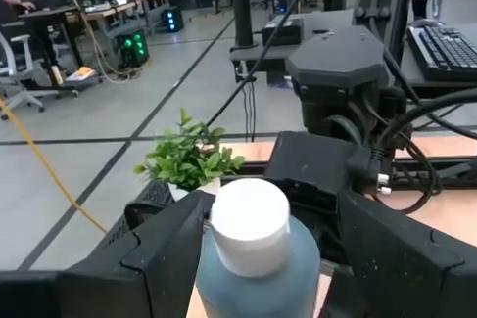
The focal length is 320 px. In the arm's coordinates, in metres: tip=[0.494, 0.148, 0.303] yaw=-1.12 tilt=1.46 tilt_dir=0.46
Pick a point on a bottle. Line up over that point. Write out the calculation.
Bottle: at (258, 275)
Where the gripper would land: (267, 200)
Error right in the picture ≈ -0.006 m
Error up in the picture ≈ -0.013 m
Picture right, in the arm's axes = (cos(yaw), sin(yaw)) = (cos(-1.12), sin(-1.12)) = (0.436, -0.900)
Picture up, in the arm's axes = (-sin(yaw), cos(yaw)) = (0.900, 0.436)
Move = error right · picture right + error up · picture up = -0.006 · (0.436, -0.900) + (-0.013) · (0.900, 0.436) = (-0.014, 0.000) m
Goal = tip + move = (0.494, 0.148) + (-0.014, 0.000) = (0.480, 0.148) m
Distance to move = √((-0.014)² + 0.000²) = 0.014 m
Lined up before the move (within 0.02 m)? 0.014 < 0.02, so yes
